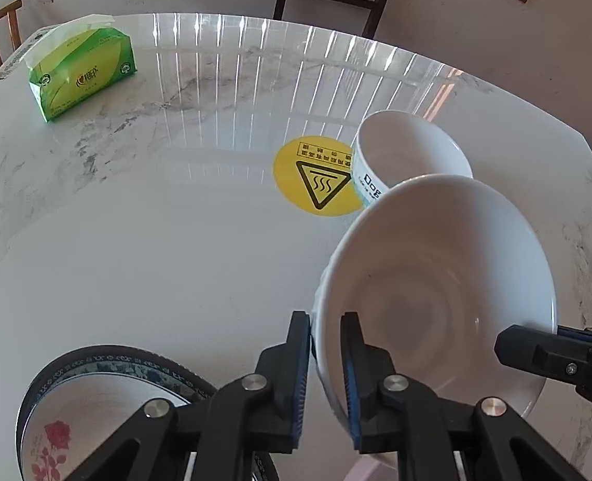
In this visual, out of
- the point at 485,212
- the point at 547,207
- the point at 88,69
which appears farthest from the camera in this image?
the point at 547,207

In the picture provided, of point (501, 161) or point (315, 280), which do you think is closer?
point (315, 280)

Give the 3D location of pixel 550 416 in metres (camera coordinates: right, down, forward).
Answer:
(0.263, 0.190, 0.216)

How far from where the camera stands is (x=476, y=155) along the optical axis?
362mm

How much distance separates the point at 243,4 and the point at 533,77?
47.19 inches

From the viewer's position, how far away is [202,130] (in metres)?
0.301

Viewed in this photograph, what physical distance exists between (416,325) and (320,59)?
1.273ft

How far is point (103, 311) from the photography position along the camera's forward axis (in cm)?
20.9

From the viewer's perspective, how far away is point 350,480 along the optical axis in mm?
180

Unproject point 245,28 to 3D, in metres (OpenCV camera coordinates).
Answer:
(-0.085, -0.324, 0.408)

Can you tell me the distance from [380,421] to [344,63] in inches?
17.72

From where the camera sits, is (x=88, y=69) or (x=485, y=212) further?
(x=88, y=69)

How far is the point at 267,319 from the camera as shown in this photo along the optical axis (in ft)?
0.757

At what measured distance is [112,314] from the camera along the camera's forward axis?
210 millimetres

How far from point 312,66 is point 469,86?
0.297 meters

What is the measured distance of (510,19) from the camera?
0.746 m

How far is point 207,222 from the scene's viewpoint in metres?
0.258

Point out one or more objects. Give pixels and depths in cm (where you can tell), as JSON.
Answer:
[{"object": "ribbed bowl", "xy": [432, 284], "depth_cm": 14.7}, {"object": "green tissue pack", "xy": [85, 72], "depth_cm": 26.8}, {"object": "rose-patterned plate", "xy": [65, 422]}, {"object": "marble table", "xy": [148, 251], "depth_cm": 23.8}, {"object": "yellow warning sticker", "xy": [314, 176], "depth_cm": 29.7}]
